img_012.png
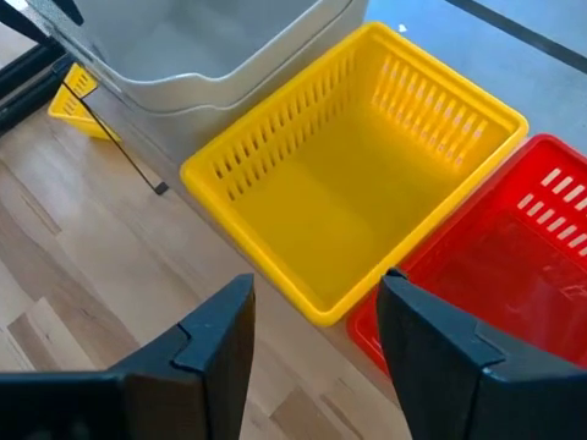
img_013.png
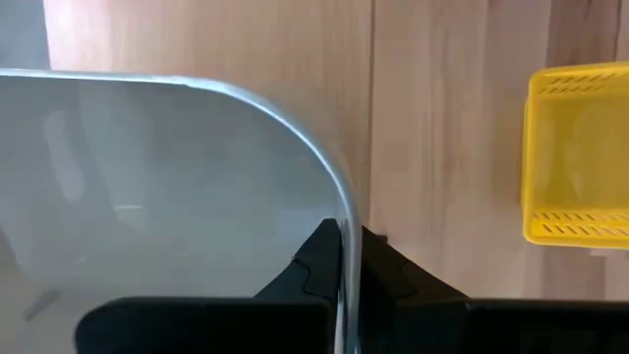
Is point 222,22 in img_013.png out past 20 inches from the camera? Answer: No
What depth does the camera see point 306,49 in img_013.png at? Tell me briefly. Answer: Looks like 11.7 inches.
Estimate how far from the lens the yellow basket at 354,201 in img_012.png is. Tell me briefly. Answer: Somewhere near 10.6 inches.
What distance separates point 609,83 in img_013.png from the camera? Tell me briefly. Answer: Roughly 8.4 inches from the viewpoint.
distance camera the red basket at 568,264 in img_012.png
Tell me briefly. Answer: 9.9 inches or so.
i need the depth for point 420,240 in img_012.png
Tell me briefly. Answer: 7.8 inches.
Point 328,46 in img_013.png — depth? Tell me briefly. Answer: 11.5 inches or so.
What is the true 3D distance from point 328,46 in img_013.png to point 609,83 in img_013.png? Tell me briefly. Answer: They're about 8.3 inches apart.
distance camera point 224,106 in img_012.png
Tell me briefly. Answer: Close to 8.9 inches.
